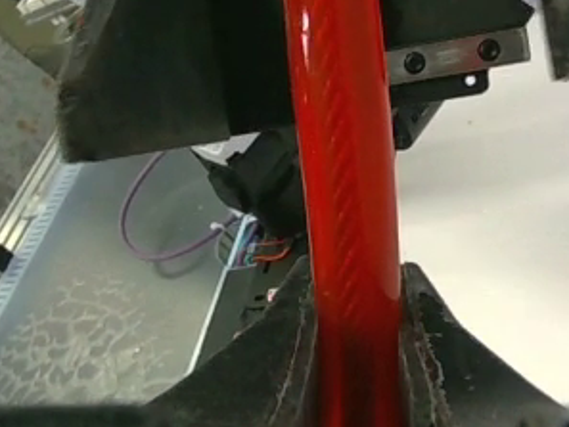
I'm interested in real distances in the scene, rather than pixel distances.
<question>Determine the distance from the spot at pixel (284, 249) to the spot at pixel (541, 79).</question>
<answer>roughly 29 cm</answer>
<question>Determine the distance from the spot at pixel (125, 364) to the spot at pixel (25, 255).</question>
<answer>roughly 31 cm</answer>
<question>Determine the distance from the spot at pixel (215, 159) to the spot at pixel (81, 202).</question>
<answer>roughly 39 cm</answer>
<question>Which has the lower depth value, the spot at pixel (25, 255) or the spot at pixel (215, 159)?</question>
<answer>That's the spot at pixel (215, 159).</answer>
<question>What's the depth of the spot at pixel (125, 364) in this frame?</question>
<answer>That's 76 cm.</answer>
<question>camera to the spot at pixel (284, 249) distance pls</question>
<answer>About 72 cm from the camera.</answer>
